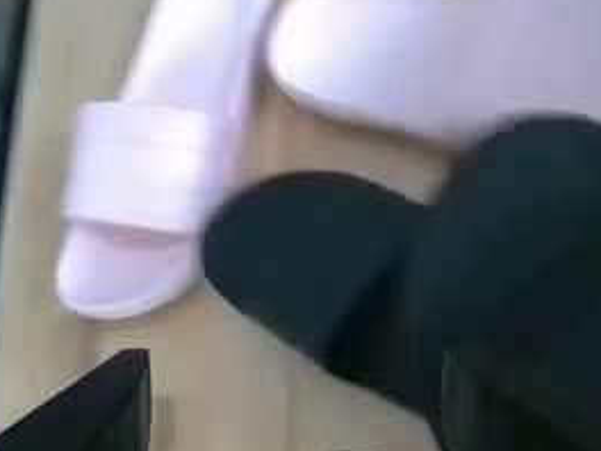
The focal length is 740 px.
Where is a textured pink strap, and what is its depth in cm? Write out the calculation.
Pixel: (149, 178)
Edge pixels: (71, 156), (231, 178)
Size in the image = sqrt((231 - 71)^2 + (178 - 156)^2) = 162 px
Actual size ≈ 9.6 cm
Distance = focal length * actual size / size in the image = 740 * 9.6 / 162 = 43.9 cm
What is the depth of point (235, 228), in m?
0.401
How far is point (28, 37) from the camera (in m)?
0.587
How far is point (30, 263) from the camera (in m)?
0.507
